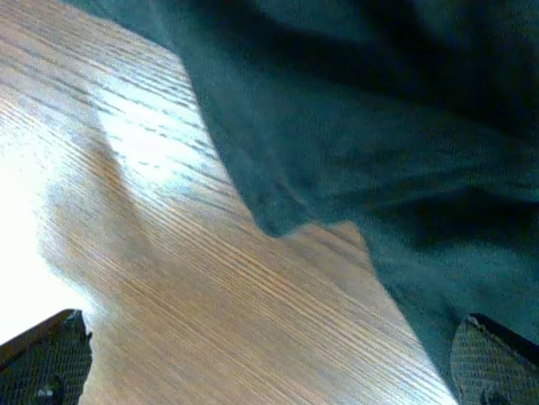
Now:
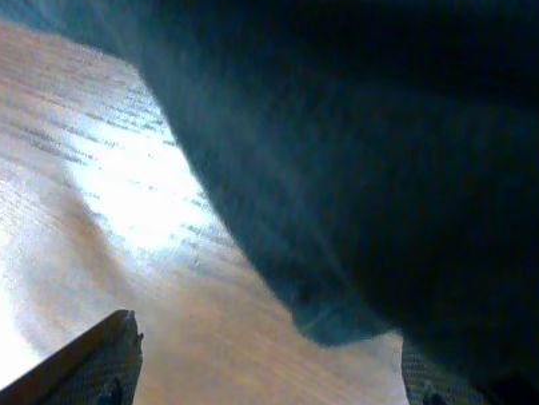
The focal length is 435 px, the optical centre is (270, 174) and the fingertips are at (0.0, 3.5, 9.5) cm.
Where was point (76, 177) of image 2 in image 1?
[104, 123]
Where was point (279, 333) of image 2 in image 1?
[262, 255]
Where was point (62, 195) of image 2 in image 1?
[90, 137]
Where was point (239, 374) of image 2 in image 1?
[241, 292]
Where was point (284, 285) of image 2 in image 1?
[249, 193]
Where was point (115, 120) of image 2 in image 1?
[141, 84]
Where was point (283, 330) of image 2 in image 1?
[264, 251]
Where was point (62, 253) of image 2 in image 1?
[84, 182]
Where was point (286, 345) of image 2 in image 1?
[267, 266]
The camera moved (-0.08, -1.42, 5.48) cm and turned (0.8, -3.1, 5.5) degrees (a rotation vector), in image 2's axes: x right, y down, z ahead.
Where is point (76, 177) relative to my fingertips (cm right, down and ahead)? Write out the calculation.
In image 1: (104, 123)
Lens distortion: small
With the camera's turn undone = (104, 123) rotated by (-0.8, 3.1, -5.5) degrees = (127, 145)
Parallax in x = 127 − 76 = 51 px
Pixels from centre = 127 − 270 = -143 px
Depth = (focal length × move right − pixels from centre × move ahead) ÷ parallax = (435 × (-0.08) − (-143) × 5.48) ÷ 51 = (-34.8 − (-783.64)) ÷ 51 = 748.84 ÷ 51 = 14.7 cm
Right of the camera = (x − centre x) × depth ÷ focal length = (76 − 270) × 14.7 ÷ 435 = -6.6 cm
Down from the camera = (y − centre y) × depth ÷ focal length = (177 − 174) × 14.7 ÷ 435 = 0.1 cm
From the fingertips = (right, down, depth) − fingertips = (-6.6, 0.1, 14.7) − (0.0, 3.5, 9.5) = (-6.6, -3.4, 5.2) cm
Between the fingers? no
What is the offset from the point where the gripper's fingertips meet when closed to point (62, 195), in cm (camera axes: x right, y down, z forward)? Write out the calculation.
In image 1: (90, 137)
Lens distortion: small
With the camera's turn undone = (90, 137) rotated by (-0.8, 3.1, -5.5) degrees = (115, 160)
Parallax in x = 115 − 62 = 53 px
Pixels from centre = 115 − 270 = -155 px
Depth = (focal length × move right − pixels from centre × move ahead) ÷ parallax = (435 × (-0.08) − (-155) × 5.48) ÷ 53 = (-34.8 − (-849.4)) ÷ 53 = 814.6 ÷ 53 = 15.4 cm
Right of the camera = (x − centre x) × depth ÷ focal length = (62 − 270) × 15.4 ÷ 435 = -7.4 cm
Down from the camera = (y − centre y) × depth ÷ focal length = (195 − 174) × 15.4 ÷ 435 = 0.7 cm
From the fingertips = (right, down, depth) − fingertips = (-7.4, 0.7, 15.4) − (0.0, 3.5, 9.5) = (-7.4, -2.8, 5.9) cm
Between the fingers? no
